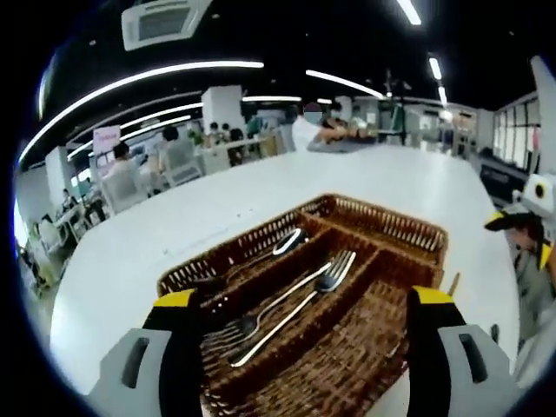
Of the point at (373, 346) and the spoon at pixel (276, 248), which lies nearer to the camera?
Looks like the point at (373, 346).
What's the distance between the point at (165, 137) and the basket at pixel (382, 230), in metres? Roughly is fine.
I get 2.3 m.
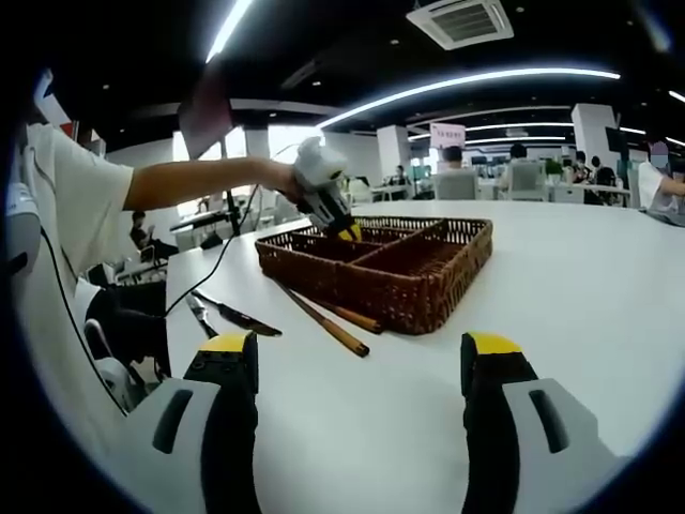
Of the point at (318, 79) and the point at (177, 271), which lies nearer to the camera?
Looks like the point at (177, 271).
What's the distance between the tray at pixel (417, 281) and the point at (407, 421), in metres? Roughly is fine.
I get 0.1 m.
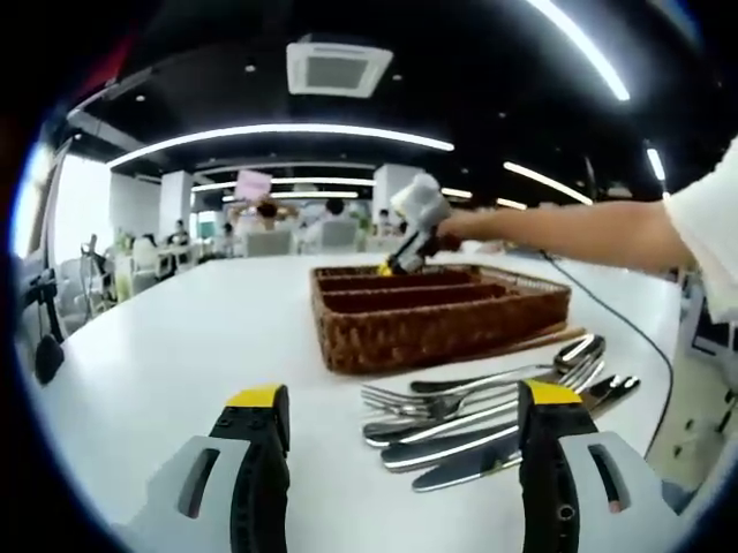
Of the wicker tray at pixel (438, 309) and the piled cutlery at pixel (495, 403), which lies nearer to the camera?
Looks like the piled cutlery.
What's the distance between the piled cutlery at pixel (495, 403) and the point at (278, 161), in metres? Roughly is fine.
I get 5.1 m.
